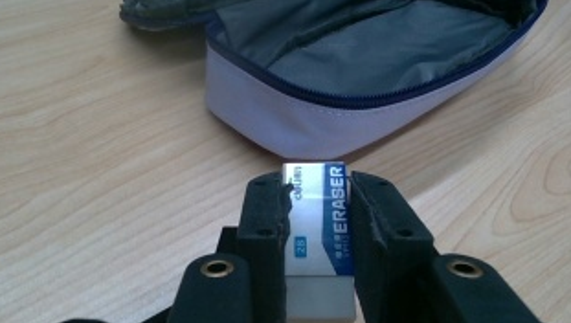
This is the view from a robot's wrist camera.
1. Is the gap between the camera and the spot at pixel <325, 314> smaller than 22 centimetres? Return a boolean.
True
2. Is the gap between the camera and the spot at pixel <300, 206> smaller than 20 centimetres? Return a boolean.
True
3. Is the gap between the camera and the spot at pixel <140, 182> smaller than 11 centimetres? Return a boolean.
False
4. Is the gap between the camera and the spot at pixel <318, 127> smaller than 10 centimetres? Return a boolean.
False
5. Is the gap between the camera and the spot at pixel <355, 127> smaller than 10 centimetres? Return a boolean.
False
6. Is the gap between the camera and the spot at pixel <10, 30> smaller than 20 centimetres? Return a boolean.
False
